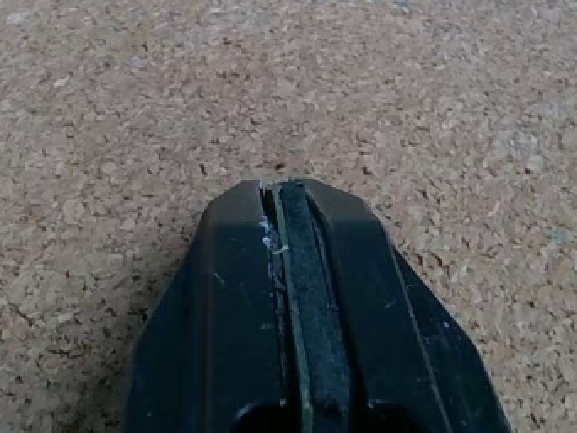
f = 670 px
What's the as-the-crow-flies distance from the surface at <46, 224> to the surface at <213, 9>, in centimeters? 6.6
For the surface at <372, 218> and the surface at <429, 275>, whose distance to the camera is larger? surface at <429, 275>
Report the depth value at the surface at <213, 9>. Answer in centimeters. 14.5
Checking: how far is the surface at <461, 209> from my camera right now, in centimeters? 11.8
In this picture, how far from the camera is the surface at <437, 184>, in centimeters? 12.1
What depth does the camera see the surface at <447, 7> at, in centimeters? 15.5
